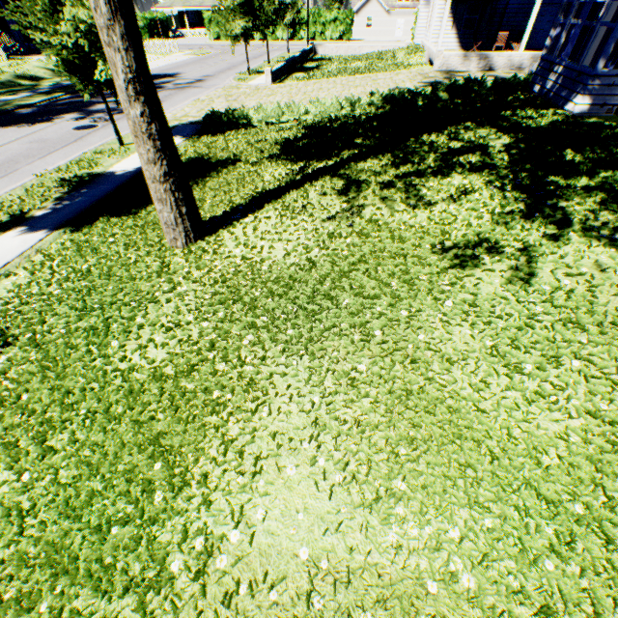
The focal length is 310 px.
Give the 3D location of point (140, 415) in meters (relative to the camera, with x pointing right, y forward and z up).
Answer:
(-1.97, 3.61, -1.25)

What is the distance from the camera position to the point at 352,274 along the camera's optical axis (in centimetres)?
493

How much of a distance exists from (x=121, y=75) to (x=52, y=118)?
16.7 metres

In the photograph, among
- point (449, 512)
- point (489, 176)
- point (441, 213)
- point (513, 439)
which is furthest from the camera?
point (489, 176)

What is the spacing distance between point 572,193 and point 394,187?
340 cm

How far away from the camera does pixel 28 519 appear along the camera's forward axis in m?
2.99

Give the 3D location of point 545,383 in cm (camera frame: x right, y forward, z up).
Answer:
(251, 329, -80)

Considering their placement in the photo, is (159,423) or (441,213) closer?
(159,423)

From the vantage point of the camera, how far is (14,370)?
438 centimetres

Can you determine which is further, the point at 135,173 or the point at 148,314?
the point at 135,173

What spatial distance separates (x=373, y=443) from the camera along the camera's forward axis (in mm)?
2986

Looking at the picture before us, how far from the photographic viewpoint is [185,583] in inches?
97.0

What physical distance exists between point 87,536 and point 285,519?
70.5 inches

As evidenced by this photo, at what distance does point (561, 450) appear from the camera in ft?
9.15

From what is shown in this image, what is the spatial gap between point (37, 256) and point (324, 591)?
333 inches

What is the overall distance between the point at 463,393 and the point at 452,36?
99.0 ft

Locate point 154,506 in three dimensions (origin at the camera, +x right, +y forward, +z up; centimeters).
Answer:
(-142, 286, -182)

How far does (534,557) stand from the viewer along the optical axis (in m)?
2.30

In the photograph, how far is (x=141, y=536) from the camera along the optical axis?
2721 millimetres

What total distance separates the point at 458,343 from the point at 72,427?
4713 mm

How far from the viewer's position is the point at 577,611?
2.10 m

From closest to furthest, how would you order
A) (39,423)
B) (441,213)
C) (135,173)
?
(39,423) < (441,213) < (135,173)

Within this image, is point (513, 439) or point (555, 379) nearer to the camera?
point (513, 439)
